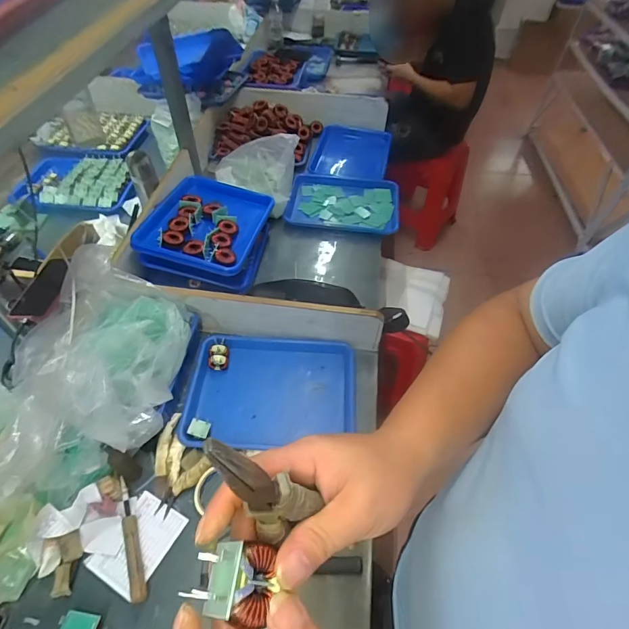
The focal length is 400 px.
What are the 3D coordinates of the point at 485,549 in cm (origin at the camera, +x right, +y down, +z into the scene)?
(12.4, 17.0, 28.8)

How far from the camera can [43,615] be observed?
59.9 cm

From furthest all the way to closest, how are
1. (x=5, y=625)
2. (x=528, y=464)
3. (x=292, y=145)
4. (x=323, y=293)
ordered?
(x=292, y=145) > (x=323, y=293) > (x=5, y=625) > (x=528, y=464)

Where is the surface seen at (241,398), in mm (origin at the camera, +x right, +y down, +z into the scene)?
(-149, 170, 812)

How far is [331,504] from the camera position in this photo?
0.254m

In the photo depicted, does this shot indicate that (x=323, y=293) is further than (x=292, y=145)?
No

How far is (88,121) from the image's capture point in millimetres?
816

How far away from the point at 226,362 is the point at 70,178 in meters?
0.858

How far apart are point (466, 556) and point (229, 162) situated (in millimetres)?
1136

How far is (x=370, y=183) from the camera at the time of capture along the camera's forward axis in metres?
1.323

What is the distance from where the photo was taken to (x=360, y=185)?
1.316 m

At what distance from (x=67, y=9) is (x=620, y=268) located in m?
0.672

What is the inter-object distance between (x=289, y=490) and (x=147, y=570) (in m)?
0.558

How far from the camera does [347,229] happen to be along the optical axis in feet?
3.848

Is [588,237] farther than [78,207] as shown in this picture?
Yes

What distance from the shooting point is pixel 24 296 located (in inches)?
32.64

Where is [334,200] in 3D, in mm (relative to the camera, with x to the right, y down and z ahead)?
(64, -364, 1274)

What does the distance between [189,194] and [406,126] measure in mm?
1150

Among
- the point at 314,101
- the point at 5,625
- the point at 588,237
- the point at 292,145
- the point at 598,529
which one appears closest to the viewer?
the point at 598,529

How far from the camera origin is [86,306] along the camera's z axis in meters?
0.758

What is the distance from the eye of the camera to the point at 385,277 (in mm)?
1435

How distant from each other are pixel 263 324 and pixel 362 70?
150.7 centimetres

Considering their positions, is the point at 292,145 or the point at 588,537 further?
the point at 292,145
